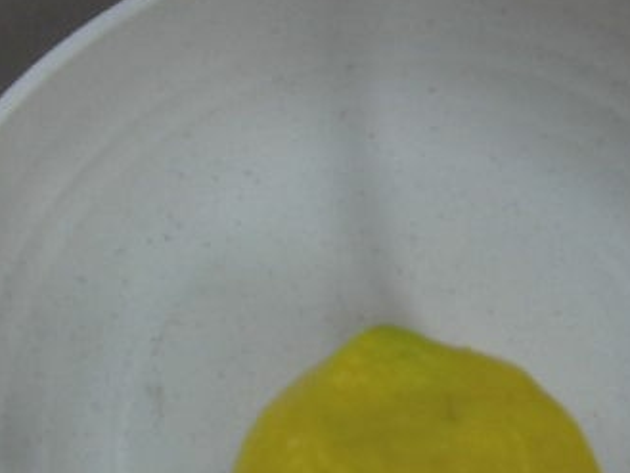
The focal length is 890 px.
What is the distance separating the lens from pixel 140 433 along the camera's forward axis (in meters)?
0.177

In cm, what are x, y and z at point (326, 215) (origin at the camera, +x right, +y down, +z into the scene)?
(0.2, -0.4, 17.5)

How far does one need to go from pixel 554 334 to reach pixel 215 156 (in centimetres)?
7.6

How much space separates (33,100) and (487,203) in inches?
3.36

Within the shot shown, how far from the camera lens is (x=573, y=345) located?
0.176 m

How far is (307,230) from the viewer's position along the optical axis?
0.175 metres

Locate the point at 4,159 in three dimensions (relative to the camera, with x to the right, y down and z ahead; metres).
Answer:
(-0.053, -0.013, 0.156)

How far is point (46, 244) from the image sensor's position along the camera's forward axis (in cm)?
16.9

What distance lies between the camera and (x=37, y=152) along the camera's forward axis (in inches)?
6.27

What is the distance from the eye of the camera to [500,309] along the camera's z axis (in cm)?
17.6

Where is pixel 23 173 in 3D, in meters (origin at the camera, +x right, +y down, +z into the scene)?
(-0.051, -0.011, 0.160)

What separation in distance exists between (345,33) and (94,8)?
0.050 meters

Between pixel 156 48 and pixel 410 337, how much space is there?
0.221ft

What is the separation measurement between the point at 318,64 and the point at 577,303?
69 millimetres

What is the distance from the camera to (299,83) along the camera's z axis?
6.71 inches

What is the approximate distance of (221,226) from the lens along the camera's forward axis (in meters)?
0.174

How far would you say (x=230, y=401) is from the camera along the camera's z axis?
0.580 feet

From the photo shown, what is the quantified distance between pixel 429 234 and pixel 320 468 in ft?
0.193
